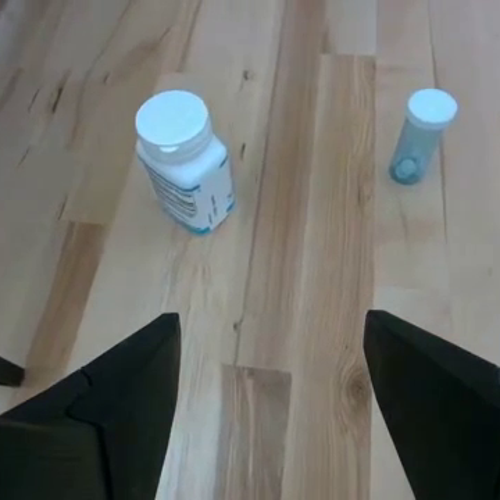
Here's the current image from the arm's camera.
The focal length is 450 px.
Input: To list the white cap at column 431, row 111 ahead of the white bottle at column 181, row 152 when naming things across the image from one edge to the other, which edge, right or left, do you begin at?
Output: right
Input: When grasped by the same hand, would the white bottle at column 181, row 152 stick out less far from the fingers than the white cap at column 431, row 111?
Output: no
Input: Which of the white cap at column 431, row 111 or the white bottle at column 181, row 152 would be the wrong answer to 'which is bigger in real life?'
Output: the white cap
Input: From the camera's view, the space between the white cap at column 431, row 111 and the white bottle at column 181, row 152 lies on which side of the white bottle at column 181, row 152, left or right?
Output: right
